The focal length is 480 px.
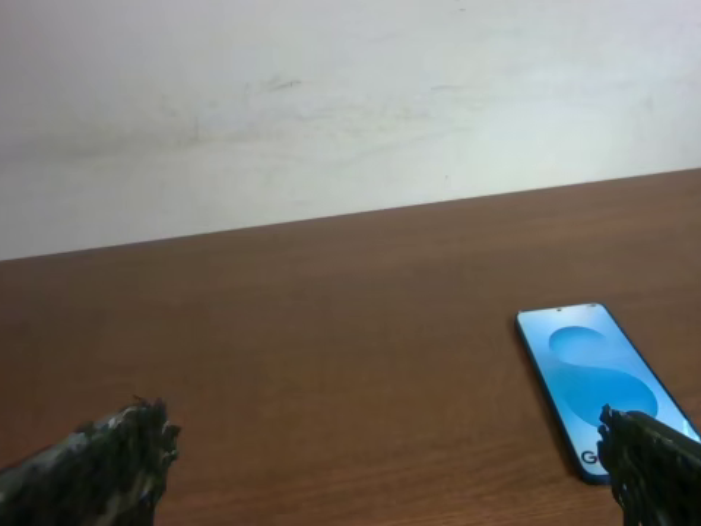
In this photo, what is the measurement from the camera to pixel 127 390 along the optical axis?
390mm

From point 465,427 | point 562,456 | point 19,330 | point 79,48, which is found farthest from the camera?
point 79,48

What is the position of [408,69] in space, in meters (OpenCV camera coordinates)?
(0.068, -0.226, 0.550)

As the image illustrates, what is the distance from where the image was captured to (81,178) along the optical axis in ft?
1.99

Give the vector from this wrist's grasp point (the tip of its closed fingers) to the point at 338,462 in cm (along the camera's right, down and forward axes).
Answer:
(-1.6, 9.1, 20.3)

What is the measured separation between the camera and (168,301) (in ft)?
1.65

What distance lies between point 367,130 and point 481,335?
1.020 feet

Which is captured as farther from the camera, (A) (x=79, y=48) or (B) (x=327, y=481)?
(A) (x=79, y=48)

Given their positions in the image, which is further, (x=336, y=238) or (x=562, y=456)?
(x=336, y=238)

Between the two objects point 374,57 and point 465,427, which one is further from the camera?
point 374,57

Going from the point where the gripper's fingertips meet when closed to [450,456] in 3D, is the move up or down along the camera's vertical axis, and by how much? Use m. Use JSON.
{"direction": "down", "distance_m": 0.086}

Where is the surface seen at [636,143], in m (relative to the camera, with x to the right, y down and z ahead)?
(0.379, -0.159, 0.594)

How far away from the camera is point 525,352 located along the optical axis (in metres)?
0.35

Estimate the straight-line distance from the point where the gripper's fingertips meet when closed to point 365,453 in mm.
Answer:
223

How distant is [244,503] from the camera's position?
28.4cm

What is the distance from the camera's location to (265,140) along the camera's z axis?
23.13 inches

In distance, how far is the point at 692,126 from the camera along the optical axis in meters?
0.58

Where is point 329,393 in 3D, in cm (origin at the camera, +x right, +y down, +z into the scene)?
(-1.5, 9.6, 35.2)

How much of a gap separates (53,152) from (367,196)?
1.230ft

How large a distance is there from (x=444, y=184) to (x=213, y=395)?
0.39 meters

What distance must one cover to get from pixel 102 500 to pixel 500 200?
587 mm

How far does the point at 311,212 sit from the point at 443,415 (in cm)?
37.6

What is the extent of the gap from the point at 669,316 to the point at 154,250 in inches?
22.38

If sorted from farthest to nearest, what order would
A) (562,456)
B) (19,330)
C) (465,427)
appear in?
(19,330) > (465,427) > (562,456)

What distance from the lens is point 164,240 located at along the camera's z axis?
0.64 m

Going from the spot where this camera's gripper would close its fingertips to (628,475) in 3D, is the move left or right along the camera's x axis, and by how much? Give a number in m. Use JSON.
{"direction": "right", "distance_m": 0.044}

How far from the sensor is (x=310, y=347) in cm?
40.4
